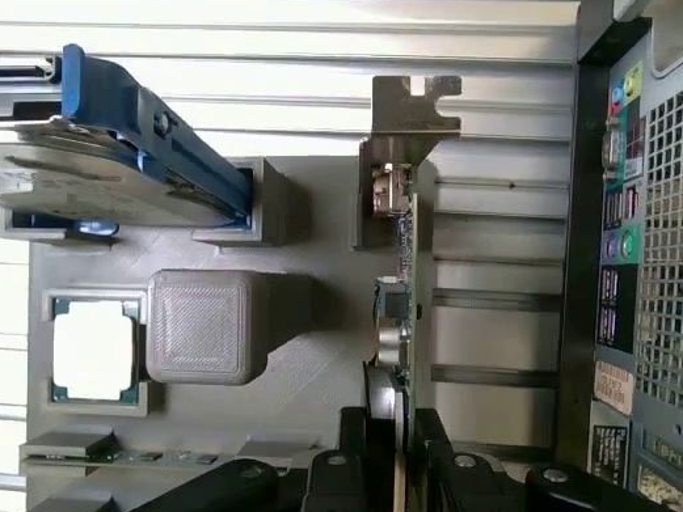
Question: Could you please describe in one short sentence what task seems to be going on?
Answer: A gripper is handling a computer expansion card, apparently to take it from or place it in a holder.

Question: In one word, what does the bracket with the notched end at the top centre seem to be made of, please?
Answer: Metal

Question: By how much does the camera's distance to the point at x=629, y=42 exceed its distance to the point at x=653, y=351, in mm? Answer in a sentence.
Answer: Subtracting the depth of the point at x=653, y=351 from that of the point at x=629, y=42 gives 37 millimeters.

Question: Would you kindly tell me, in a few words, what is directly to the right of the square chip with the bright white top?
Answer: A grey rounded block

Question: The point at x=72, y=409 closer than the gpu near x=401, y=291?
Answer: no

